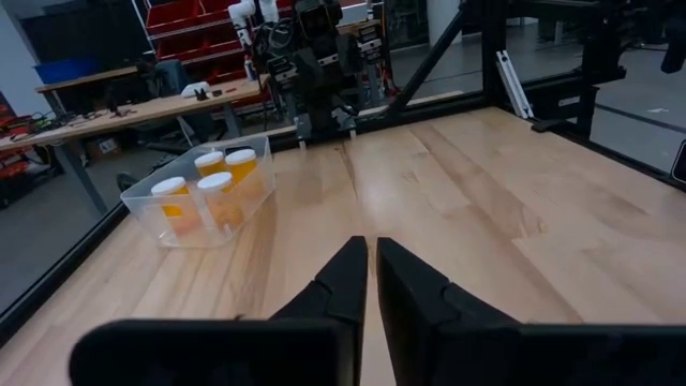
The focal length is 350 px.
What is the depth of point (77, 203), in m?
3.271
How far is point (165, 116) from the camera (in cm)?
224.4
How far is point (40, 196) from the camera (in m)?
3.644
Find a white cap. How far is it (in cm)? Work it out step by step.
Position in the image: (173, 183)
Opposite edges: (151, 192), (184, 181)
Size in the image = sqrt((184 - 151)**2 + (192 - 181)**2) = 35 px
True size ~ 4.5 cm
Depth = focal length * true size / size in the image = 350 * 4.5 / 35 = 45.0 cm
